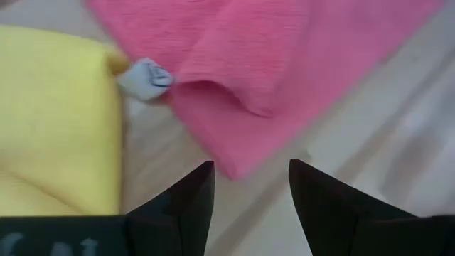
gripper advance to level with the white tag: 1.2 in
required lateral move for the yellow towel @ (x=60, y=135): left
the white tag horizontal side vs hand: left
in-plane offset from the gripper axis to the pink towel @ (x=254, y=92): right: 0.2 in; up: 1.2 in
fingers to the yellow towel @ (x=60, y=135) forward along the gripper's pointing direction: 0.2 in
